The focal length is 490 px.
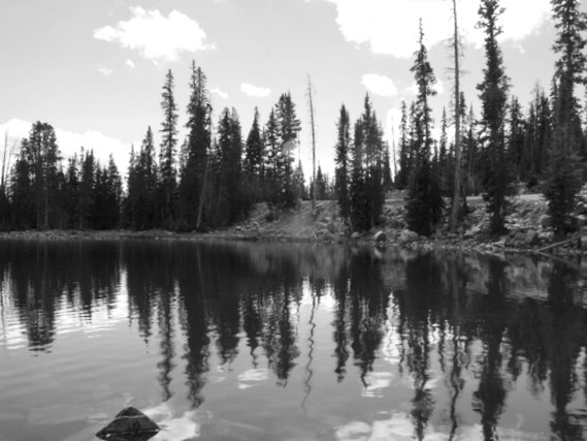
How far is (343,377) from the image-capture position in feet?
29.5

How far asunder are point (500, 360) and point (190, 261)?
23.4 meters

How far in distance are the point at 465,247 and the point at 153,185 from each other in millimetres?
49510

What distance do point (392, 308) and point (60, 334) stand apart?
940 centimetres

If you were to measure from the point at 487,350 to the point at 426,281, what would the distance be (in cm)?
1072

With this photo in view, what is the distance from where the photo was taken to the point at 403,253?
35.9m

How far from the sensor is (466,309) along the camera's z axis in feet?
49.2

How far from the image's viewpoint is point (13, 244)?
50.8 meters

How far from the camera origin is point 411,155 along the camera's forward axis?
6230 centimetres

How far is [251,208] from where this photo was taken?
230ft

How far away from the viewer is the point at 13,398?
26.5 ft

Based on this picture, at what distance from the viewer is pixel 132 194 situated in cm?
7386

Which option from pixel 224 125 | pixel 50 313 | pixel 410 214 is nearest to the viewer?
pixel 50 313

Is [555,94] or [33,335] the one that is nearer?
[33,335]

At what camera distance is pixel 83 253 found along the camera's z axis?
37.7 m

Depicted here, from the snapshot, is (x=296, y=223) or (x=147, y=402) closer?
(x=147, y=402)

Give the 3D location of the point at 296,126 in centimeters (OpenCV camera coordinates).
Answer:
(51, -1503, 7887)

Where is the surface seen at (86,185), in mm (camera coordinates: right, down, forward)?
(-31812, -5385, 75932)

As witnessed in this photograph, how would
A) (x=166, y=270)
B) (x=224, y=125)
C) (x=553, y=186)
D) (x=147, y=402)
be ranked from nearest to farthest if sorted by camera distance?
(x=147, y=402), (x=166, y=270), (x=553, y=186), (x=224, y=125)

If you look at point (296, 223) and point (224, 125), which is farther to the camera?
point (224, 125)

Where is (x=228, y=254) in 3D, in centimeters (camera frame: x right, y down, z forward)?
(-475, 249, 3611)

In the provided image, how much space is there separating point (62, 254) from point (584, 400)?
3612 cm

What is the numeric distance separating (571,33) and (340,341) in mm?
42500
